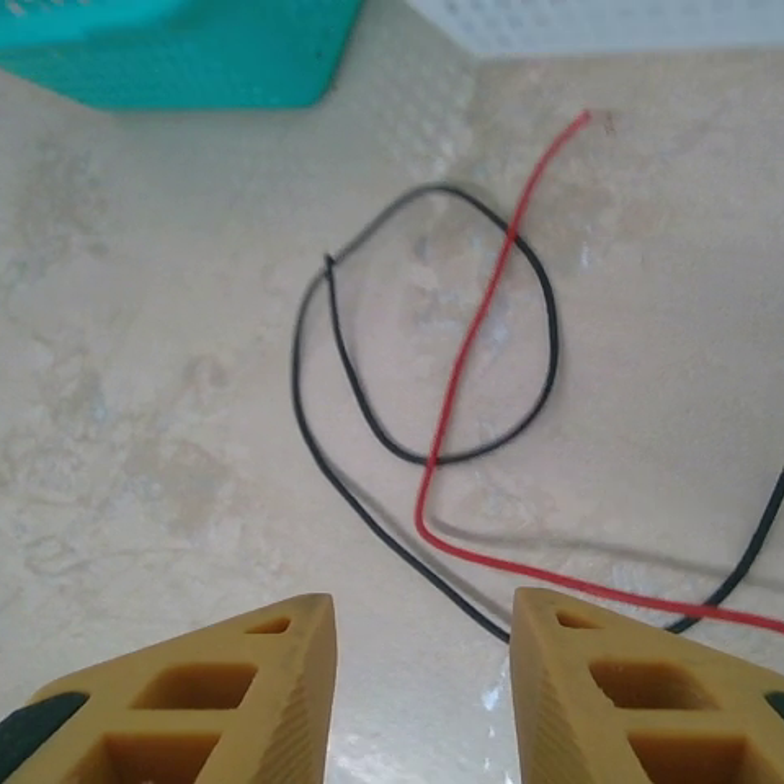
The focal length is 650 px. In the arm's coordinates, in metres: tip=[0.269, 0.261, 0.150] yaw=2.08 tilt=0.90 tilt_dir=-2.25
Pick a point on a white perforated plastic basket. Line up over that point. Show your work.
White perforated plastic basket: at (494, 28)
Going straight down, the gripper lands at: (602, 622)
Error right in the image ≈ -0.013 m
Error up in the image ≈ 0.216 m
Image right, in the arm's axes = (cos(yaw), sin(yaw)) = (cos(2.08), sin(2.08)) = (-0.487, 0.873)
Image up, in the arm's axes = (-sin(yaw), cos(yaw)) = (-0.873, -0.487)
Move = error right × image right + error up × image up = -0.013 × (-0.487, 0.873) + 0.216 × (-0.873, -0.487) = (-0.182, -0.117) m
New position = tip + move = (0.269, 0.261) + (-0.182, -0.117) = (0.087, 0.144) m
Distance to move = √((-0.182)² + (-0.117)²) = 0.216 m
Lined up already (within 0.02 m)? 0.216 ≥ 0.02, so no
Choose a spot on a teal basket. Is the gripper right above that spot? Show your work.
Teal basket: at (229, 64)
Going straight down, the gripper lands at: (602, 622)
Error right in the image ≈ -0.131 m
Error up in the image ≈ 0.233 m
Image right, in the arm's axes = (cos(yaw), sin(yaw)) = (cos(2.08), sin(2.08)) = (-0.487, 0.873)
Image up, in the arm's axes = (-sin(yaw), cos(yaw)) = (-0.873, -0.487)
Move = error right × image right + error up × image up = -0.131 × (-0.487, 0.873) + 0.233 × (-0.873, -0.487) = (-0.140, -0.228) m
New position = tip + move = (0.269, 0.261) + (-0.140, -0.228) = (0.129, 0.033) m
Distance to move = √((-0.140)² + (-0.228)²) = 0.268 m
Lined up (within 0.02 m)? 0.268 ≥ 0.02, so no
